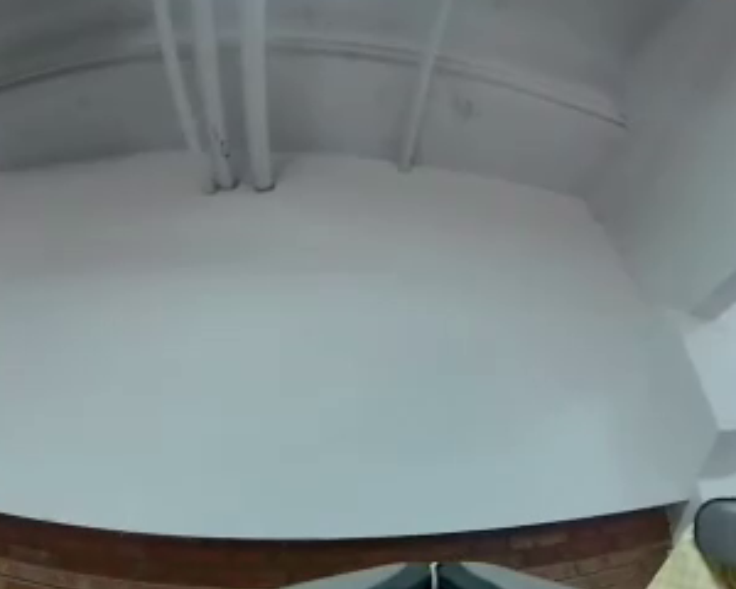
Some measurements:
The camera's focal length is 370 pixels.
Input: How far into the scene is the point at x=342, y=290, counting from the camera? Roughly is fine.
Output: Depth: 134 cm.
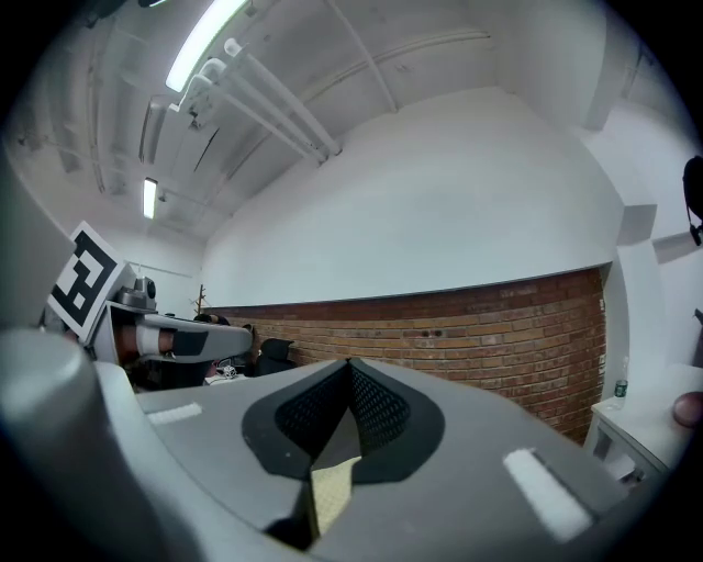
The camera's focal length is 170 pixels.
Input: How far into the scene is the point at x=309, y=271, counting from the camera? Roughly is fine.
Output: Depth: 124 cm.
